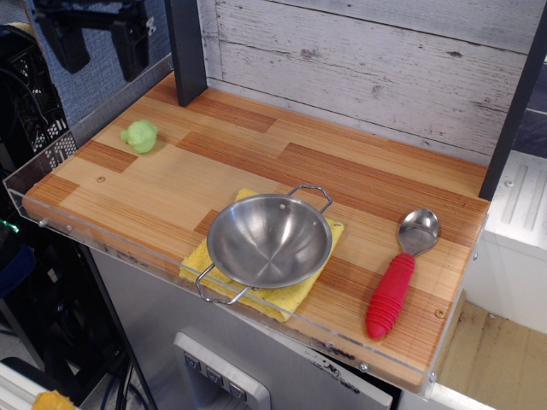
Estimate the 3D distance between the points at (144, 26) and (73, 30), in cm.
7.9
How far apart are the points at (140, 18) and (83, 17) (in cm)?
5.0
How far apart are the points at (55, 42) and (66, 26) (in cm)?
1.5
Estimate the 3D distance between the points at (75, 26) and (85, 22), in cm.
1.2
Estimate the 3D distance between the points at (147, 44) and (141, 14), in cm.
3.4
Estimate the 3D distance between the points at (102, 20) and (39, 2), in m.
0.058
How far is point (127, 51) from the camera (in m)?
0.381
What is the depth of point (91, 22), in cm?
38.7
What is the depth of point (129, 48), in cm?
37.8
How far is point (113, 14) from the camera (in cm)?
38.4
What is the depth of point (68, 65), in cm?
41.5
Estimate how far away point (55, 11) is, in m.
0.396
